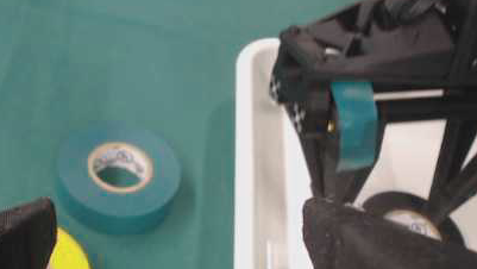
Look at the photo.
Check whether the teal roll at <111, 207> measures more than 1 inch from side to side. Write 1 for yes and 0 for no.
1
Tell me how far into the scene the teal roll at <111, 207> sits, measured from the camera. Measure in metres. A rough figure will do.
0.42
